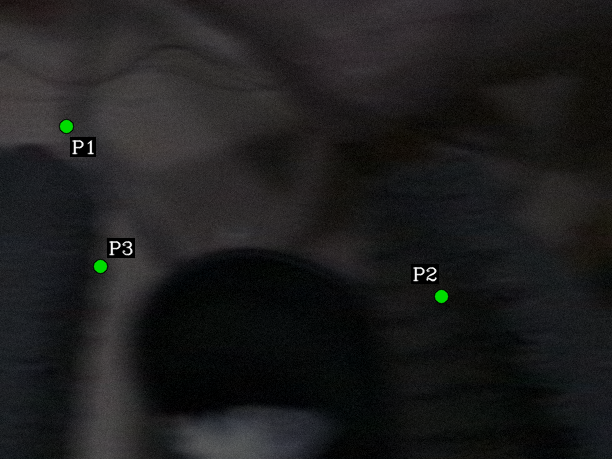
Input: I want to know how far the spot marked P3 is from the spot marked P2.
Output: About 3.4cm apart.
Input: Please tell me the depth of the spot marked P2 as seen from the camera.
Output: It's about 8.6cm away.
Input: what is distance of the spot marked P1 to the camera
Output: Roughly 124.0cm.
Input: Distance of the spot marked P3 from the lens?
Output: 9.4cm from the camera.
